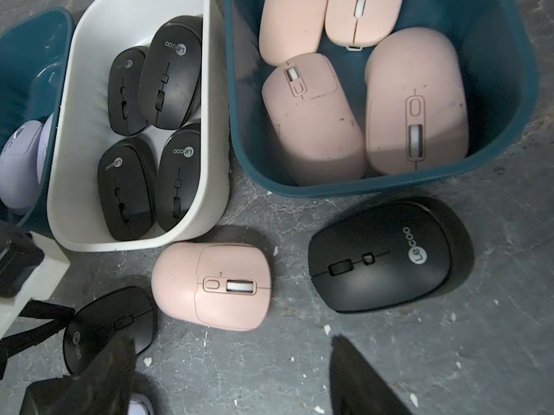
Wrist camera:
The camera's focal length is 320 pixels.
Prompt: Suppose a toy car drives from the matte black oval mouse located at 127,174 straight to the photo's left side. Does it have to cross the middle of the photo?
Response: No

Prompt: Suppose a hand presses on the camera-view right side of the matte black oval mouse located at 127,174 and shoves it sideways; will the matte black oval mouse located at 127,174 go toward the gripper or away from the gripper?
Response: Away from the gripper

